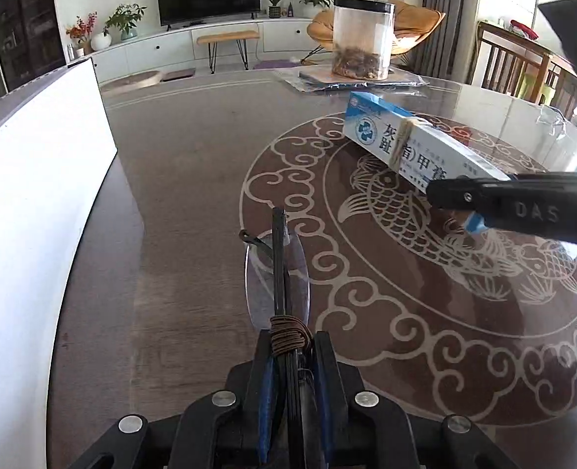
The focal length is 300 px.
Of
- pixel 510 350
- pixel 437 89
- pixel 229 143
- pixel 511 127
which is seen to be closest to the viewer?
pixel 510 350

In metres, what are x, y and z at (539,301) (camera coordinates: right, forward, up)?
(0.160, 0.141, -0.038)

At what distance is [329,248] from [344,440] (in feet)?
0.384

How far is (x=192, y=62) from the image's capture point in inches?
88.59

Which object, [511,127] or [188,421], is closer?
[188,421]

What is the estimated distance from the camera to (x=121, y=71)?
2.150m

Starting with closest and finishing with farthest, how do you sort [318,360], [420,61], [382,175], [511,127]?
[318,360], [382,175], [511,127], [420,61]

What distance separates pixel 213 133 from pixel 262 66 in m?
2.305

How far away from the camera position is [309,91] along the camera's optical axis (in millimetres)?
352

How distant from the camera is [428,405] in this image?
106 mm

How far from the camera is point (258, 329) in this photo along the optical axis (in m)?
0.128

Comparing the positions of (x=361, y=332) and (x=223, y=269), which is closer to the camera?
(x=361, y=332)

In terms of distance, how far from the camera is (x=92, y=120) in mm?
200

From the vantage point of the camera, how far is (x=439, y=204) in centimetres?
17.0

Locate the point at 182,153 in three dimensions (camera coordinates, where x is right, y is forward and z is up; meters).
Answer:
(-0.091, 0.245, 0.071)

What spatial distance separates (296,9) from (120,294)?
295.3cm

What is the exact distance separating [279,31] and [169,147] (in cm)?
256.3

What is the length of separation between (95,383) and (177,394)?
1.72 inches

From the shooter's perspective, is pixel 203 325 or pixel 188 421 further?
pixel 203 325

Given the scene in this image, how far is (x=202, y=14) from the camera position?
2096mm

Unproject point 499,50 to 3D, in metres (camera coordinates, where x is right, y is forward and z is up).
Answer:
(1.543, 1.546, 1.422)

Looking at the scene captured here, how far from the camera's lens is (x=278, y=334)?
102 millimetres
